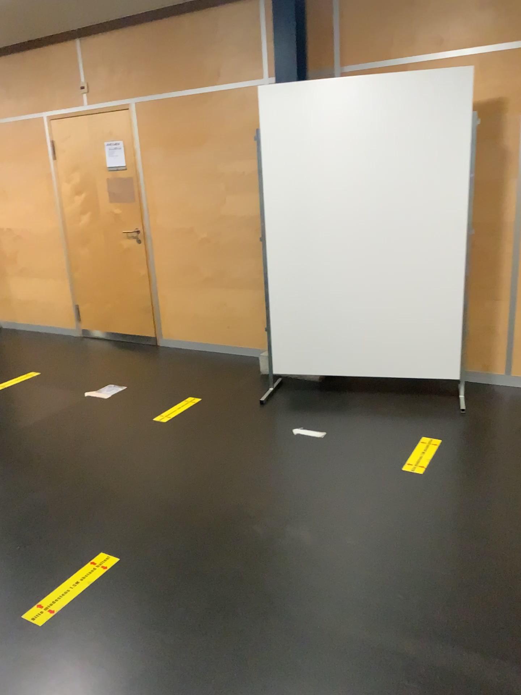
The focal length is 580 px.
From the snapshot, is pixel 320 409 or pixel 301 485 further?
pixel 320 409

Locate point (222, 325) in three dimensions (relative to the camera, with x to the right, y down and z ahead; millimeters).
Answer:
(-310, -118, 4859)

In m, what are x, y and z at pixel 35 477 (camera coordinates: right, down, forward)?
(-1.16, 0.72, 3.00)

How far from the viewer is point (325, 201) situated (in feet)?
11.5

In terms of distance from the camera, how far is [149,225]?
4961mm

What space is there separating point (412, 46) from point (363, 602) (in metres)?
3.20

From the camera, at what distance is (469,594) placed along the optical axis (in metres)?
2.00

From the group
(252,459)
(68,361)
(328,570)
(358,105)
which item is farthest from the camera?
(68,361)

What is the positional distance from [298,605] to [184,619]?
0.39m

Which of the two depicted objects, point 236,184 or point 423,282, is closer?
point 423,282

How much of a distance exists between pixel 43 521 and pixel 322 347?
199cm

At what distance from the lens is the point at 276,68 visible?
382 centimetres

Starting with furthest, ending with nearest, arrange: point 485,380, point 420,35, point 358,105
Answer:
point 485,380 > point 420,35 > point 358,105

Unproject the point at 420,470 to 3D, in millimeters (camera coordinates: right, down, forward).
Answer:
(783, 630, 2803)

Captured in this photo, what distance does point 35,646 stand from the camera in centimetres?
188

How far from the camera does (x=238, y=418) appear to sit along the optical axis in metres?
3.57

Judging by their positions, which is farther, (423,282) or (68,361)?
(68,361)

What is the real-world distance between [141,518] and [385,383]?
6.59 ft

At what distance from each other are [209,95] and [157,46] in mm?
587

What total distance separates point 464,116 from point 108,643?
3.06m

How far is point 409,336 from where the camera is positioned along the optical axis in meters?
3.64

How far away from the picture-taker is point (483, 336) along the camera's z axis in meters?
3.83

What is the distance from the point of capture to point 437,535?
7.64 ft
